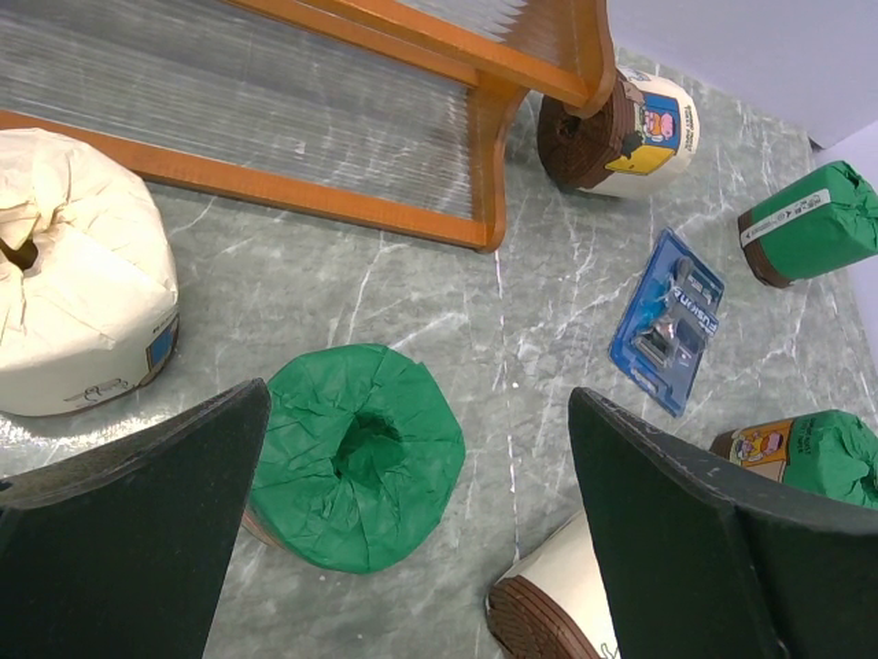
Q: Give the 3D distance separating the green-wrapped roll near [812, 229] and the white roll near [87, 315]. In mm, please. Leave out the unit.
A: 676
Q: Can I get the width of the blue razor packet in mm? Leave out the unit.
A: 89
